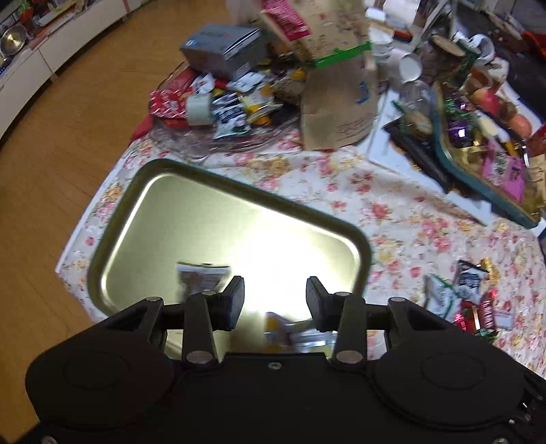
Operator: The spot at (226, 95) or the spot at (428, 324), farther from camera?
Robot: the spot at (226, 95)
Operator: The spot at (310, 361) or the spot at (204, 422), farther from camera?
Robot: the spot at (310, 361)
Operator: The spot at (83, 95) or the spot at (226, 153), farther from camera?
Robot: the spot at (83, 95)
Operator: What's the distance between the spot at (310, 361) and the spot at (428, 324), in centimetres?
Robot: 4.7 cm
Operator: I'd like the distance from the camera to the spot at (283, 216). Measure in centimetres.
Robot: 30.9 cm
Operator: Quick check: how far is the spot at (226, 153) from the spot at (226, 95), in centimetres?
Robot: 10.9 cm
